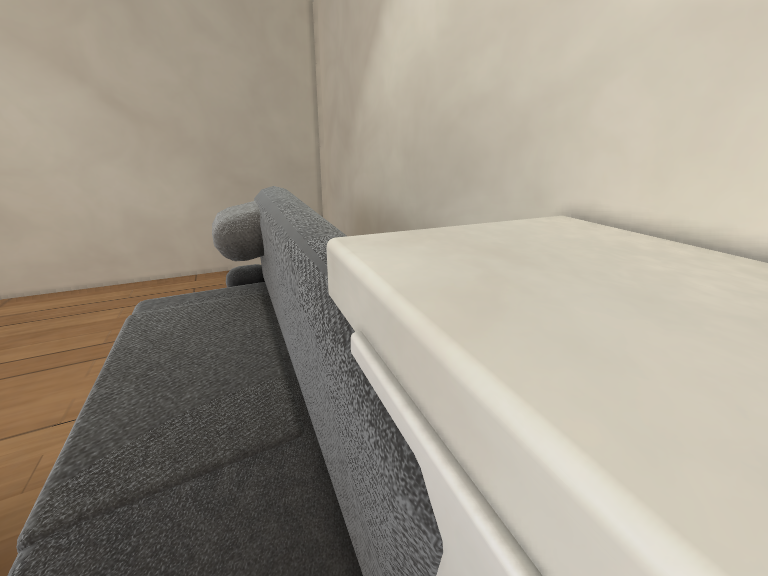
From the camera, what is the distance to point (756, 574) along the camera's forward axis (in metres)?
0.099

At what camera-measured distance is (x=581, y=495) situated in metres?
0.128

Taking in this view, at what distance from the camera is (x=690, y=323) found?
250 mm

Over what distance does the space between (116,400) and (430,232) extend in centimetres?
88.9

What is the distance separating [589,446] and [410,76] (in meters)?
1.319

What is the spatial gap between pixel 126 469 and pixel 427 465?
2.308 ft

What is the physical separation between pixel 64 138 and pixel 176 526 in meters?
2.227

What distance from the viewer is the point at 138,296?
188.5 centimetres

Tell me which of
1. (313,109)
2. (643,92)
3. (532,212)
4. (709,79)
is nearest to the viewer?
(709,79)

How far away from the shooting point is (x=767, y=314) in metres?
0.272

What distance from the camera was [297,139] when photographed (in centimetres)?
215.5

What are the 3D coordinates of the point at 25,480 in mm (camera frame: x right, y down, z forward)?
(-1106, 594, 876)

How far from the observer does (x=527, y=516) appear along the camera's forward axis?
15.8 cm

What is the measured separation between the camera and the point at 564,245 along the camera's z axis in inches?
17.51

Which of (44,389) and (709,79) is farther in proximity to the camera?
(44,389)

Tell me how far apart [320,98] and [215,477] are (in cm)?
228.0

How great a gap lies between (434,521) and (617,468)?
0.516ft

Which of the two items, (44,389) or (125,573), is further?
(44,389)

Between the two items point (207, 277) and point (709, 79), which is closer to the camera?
point (709, 79)

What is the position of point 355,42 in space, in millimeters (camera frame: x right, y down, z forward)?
(-145, -1249, 1445)

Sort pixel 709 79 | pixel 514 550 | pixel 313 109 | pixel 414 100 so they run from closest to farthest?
pixel 514 550, pixel 709 79, pixel 414 100, pixel 313 109

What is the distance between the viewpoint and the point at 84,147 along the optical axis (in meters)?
1.667

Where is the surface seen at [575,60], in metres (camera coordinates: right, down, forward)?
(0.409, -0.486, 0.607)
